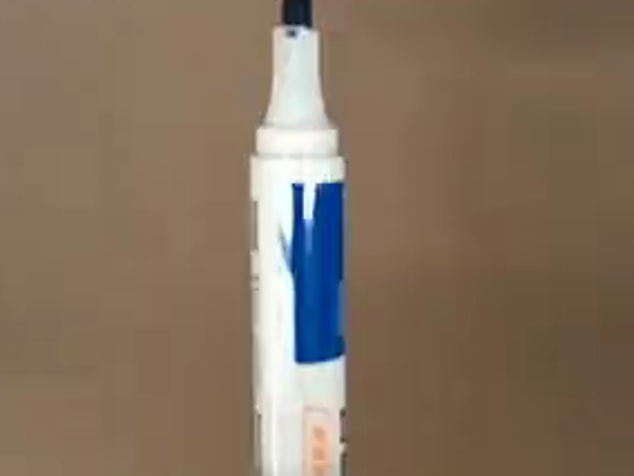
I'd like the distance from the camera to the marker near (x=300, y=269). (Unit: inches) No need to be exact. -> 5 inches
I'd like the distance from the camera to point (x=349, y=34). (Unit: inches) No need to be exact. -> 10 inches
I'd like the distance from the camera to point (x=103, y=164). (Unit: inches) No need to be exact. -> 10 inches
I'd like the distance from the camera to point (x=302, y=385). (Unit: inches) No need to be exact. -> 5 inches
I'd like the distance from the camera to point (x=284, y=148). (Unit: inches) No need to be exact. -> 5 inches
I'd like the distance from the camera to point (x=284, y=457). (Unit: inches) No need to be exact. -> 5 inches
